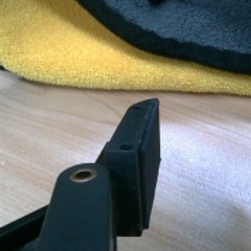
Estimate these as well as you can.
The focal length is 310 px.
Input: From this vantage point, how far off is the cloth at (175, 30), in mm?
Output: 151 mm
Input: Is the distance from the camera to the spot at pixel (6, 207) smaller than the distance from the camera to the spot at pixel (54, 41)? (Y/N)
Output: Y
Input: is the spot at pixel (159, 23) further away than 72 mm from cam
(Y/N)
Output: Y
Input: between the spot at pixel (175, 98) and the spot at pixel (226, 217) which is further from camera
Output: The spot at pixel (175, 98)
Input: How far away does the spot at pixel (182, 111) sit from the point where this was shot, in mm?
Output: 154 mm
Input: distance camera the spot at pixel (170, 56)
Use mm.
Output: 150 mm
